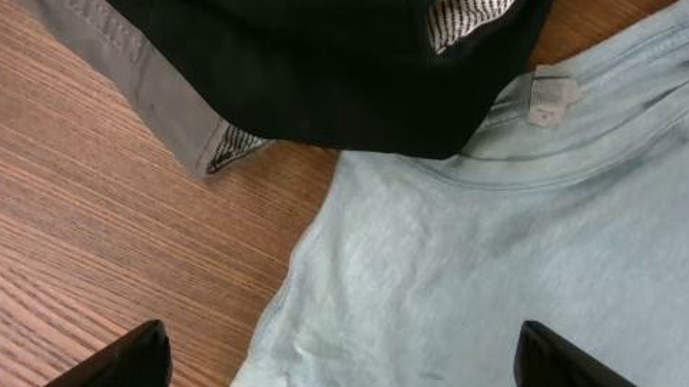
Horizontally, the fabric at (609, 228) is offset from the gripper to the right.
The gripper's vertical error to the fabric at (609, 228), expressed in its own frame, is 0.056 m down.
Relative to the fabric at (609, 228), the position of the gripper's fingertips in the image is lower.
